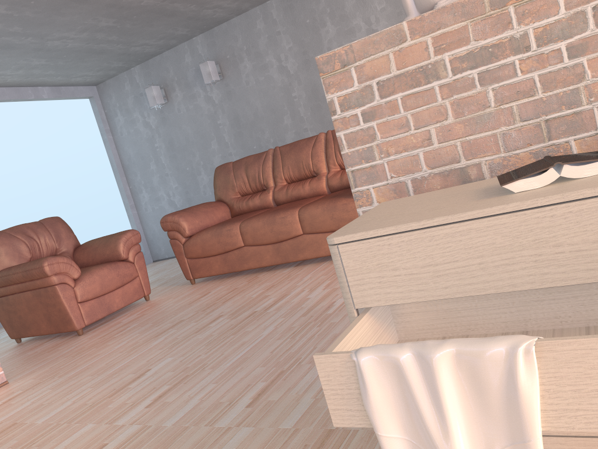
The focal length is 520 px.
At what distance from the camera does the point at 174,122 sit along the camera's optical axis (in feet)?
21.0

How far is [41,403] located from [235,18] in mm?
4467

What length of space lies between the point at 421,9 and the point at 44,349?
3.48 metres

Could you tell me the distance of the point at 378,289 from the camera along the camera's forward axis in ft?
3.50

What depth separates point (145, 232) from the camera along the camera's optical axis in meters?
7.09

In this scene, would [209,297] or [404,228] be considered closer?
[404,228]

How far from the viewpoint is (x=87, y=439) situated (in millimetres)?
1958

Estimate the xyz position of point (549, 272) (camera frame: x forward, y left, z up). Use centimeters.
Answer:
(90, -44, -8)

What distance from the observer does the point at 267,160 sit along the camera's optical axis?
478 centimetres

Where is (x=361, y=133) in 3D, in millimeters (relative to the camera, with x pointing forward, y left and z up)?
(1481, -178, 260)

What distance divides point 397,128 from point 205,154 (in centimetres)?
511

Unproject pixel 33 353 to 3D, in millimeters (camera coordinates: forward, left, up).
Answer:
(3679, 1886, -915)

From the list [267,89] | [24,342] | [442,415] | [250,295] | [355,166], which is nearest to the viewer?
[442,415]

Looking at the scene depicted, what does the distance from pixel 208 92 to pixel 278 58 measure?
1.01 meters

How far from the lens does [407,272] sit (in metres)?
1.03

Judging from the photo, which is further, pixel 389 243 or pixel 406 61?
pixel 406 61

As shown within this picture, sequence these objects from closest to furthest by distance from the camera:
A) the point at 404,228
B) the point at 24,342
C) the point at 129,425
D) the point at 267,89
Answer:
the point at 404,228
the point at 129,425
the point at 24,342
the point at 267,89

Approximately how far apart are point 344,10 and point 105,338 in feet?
12.2

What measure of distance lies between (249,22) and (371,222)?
16.4 feet

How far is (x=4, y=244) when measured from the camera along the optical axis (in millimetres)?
4116

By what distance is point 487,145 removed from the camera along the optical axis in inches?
52.4

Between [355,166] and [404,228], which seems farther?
[355,166]

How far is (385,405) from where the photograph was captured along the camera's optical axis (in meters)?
0.86
